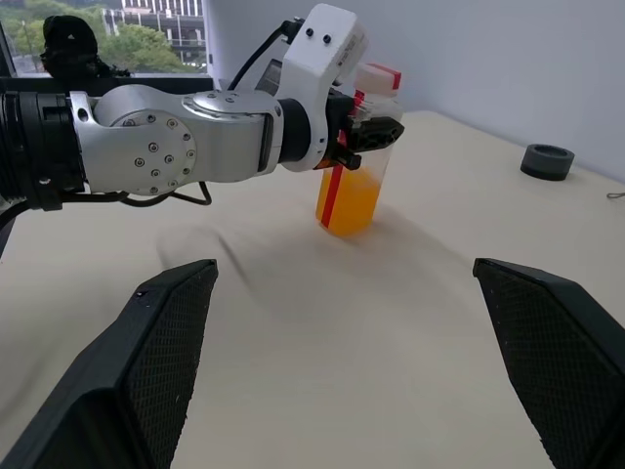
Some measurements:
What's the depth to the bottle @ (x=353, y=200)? 38.2 cm.
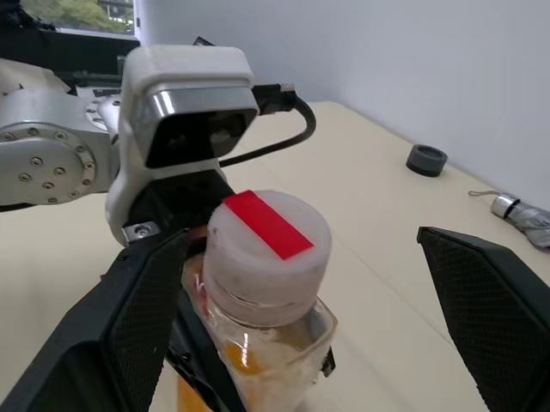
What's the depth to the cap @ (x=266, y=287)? 9.9 cm.
